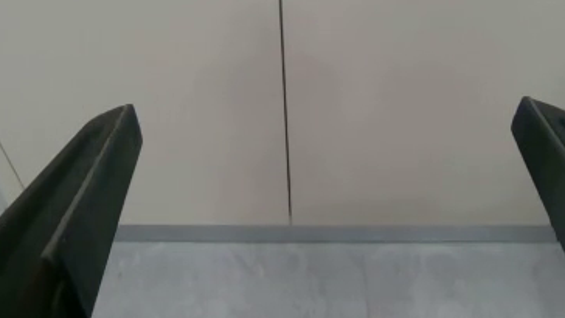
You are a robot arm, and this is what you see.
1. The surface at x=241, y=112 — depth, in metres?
0.642
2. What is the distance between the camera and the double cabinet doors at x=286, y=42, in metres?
0.570
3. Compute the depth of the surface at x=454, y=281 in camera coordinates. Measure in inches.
32.3
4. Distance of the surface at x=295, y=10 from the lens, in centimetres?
54.2
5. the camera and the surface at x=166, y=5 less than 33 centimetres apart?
no
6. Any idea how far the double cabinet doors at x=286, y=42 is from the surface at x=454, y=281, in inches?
19.8
